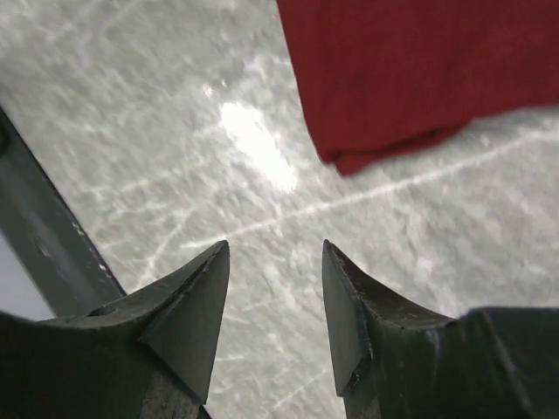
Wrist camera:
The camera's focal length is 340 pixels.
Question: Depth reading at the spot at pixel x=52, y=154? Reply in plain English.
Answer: Estimated at 42.1 centimeters.

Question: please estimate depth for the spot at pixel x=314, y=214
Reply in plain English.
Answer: About 31.1 centimeters from the camera.

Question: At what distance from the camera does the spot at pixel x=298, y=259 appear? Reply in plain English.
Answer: It's roughly 32.2 centimeters from the lens.

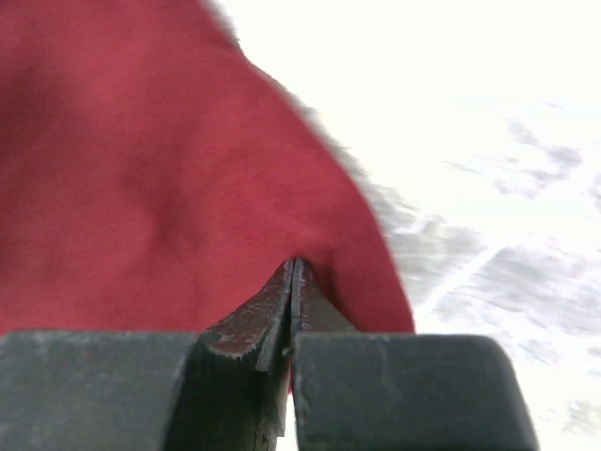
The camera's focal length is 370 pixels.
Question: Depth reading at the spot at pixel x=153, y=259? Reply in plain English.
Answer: Estimated at 16.8 centimeters.

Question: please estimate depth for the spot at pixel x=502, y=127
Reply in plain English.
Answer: About 14.8 centimeters from the camera.

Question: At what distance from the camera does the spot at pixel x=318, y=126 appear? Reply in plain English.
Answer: It's roughly 15.9 centimeters from the lens.

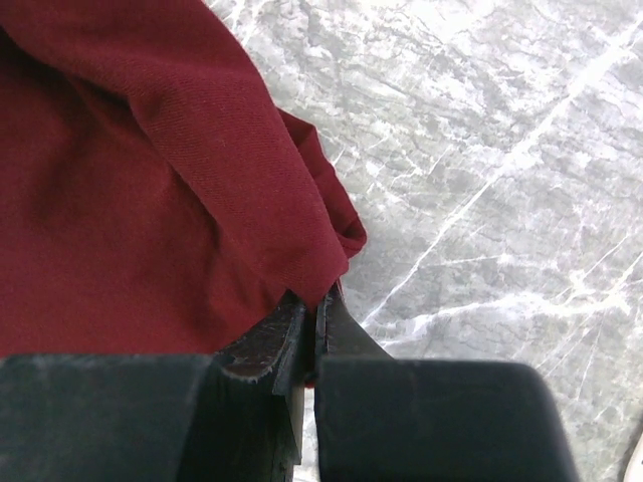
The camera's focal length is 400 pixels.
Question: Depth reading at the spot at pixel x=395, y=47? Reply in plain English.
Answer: Estimated at 21.3 centimeters.

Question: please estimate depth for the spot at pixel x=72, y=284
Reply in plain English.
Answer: About 17.8 centimeters from the camera.

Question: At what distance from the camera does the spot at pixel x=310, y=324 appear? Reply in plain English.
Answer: It's roughly 9.8 centimeters from the lens.

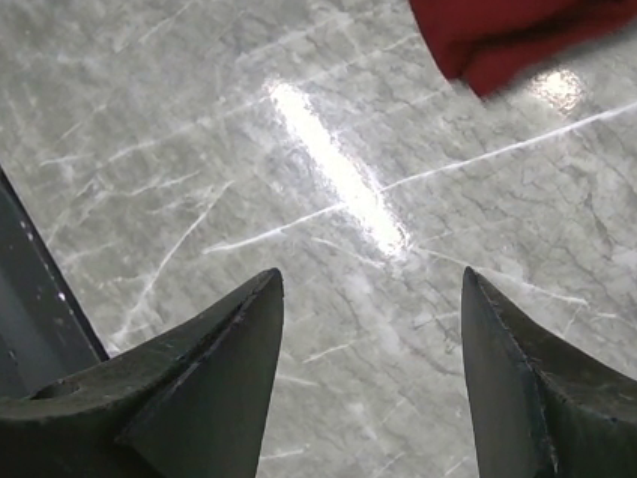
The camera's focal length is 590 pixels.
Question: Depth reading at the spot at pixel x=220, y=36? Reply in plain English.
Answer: Estimated at 36.9 centimeters.

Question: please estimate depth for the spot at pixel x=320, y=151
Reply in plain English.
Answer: About 33.8 centimeters from the camera.

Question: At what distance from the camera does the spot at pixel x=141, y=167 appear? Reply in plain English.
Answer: It's roughly 39.9 centimeters from the lens.

